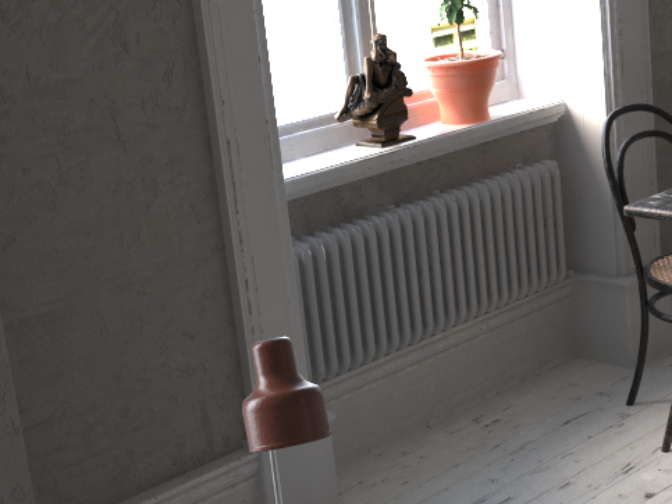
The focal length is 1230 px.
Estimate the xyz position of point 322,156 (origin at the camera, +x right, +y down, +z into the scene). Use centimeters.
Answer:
(-4, -28, 363)

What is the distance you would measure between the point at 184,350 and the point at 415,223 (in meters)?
0.95

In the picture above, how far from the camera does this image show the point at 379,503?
3.45m

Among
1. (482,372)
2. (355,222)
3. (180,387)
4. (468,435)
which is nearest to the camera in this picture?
(180,387)

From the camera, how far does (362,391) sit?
3710 millimetres

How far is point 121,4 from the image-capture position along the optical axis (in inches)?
109

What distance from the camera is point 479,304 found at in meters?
3.92

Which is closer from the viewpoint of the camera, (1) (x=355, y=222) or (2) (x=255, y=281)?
(2) (x=255, y=281)

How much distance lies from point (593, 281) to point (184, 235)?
1.76m

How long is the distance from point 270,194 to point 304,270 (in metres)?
0.39

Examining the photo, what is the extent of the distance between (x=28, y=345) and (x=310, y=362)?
990 mm

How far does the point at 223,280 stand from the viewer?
3.07 metres

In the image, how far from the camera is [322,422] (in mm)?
1387

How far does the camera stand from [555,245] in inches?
164

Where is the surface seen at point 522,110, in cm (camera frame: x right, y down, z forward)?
(60, -46, 401)

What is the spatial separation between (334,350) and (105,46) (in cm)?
117

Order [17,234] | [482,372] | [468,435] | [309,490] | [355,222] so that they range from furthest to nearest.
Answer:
[482,372]
[468,435]
[355,222]
[309,490]
[17,234]

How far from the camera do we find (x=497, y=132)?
12.9 feet

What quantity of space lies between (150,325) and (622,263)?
185 centimetres

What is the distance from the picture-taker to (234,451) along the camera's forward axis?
125 inches

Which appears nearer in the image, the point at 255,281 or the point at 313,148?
the point at 255,281

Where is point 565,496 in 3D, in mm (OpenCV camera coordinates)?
(618, 658, 3371)

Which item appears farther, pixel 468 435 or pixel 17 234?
pixel 468 435
